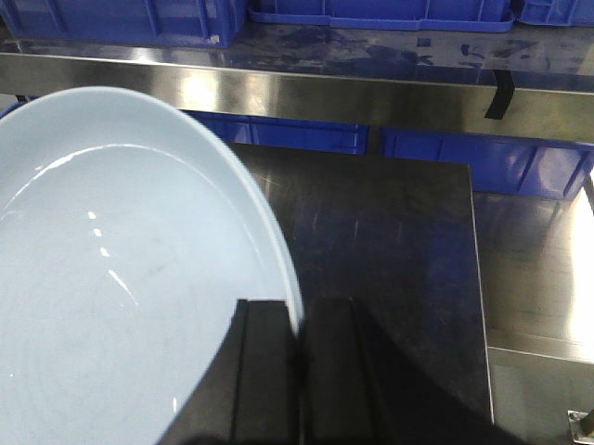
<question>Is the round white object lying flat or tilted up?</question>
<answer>It is tilted up, with its face partly towards the camera.</answer>
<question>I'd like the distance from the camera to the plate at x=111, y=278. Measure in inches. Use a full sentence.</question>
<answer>Along the camera's viewing axis, the plate at x=111, y=278 is 6.7 inches out.</answer>
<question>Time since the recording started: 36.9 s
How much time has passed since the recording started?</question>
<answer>36.9 s</answer>
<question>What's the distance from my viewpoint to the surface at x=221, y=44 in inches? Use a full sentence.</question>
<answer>The distance from the camera to the surface at x=221, y=44 comes out to 23.4 inches.</answer>
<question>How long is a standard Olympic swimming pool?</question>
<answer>50 metres</answer>
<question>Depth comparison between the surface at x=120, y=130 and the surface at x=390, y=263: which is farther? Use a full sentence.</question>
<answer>Of the surface at x=120, y=130 and the surface at x=390, y=263, the camera is farther from the surface at x=390, y=263.</answer>
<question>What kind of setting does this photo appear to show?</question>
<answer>A work area with metal shelves or counters</answer>
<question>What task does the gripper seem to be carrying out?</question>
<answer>Holding and moving a plate</answer>
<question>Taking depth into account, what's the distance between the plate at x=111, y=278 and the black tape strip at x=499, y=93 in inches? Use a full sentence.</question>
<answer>The plate at x=111, y=278 and the black tape strip at x=499, y=93 sit about 17.6 inches from each other.</answer>
